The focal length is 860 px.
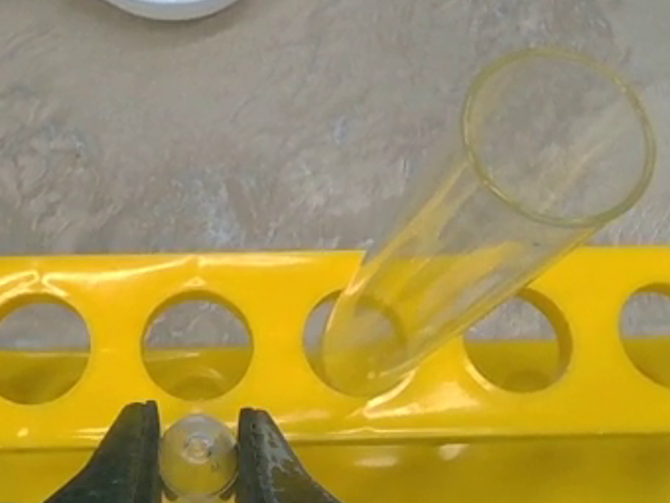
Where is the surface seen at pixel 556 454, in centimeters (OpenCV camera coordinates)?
(5.9, 5.5, 24.4)

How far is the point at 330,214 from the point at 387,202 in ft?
0.064

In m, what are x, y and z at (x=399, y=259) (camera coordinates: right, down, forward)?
(0.008, 0.001, 0.119)

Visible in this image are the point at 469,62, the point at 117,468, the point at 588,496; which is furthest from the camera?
the point at 469,62

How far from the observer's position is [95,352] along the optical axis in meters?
0.163

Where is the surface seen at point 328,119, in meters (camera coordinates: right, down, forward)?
(-0.003, -0.045, 0.292)

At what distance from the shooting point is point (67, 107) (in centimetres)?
27.8

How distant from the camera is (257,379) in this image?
0.544 feet

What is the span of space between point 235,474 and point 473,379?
0.063m

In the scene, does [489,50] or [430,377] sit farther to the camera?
[489,50]

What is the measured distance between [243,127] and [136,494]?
0.660 feet

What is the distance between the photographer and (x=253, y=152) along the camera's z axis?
283 millimetres

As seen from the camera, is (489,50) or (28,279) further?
(489,50)

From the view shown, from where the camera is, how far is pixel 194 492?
12.5cm

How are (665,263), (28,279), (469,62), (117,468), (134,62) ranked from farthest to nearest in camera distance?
(469,62) → (134,62) → (665,263) → (28,279) → (117,468)

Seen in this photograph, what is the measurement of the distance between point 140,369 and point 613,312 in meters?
0.096

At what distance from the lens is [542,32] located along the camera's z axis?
31.9 cm

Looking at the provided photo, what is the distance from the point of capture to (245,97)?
11.42 inches

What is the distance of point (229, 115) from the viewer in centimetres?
28.7

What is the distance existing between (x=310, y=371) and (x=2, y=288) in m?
0.063

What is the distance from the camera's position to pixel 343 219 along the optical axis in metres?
0.280

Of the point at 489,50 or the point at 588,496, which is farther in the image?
the point at 489,50
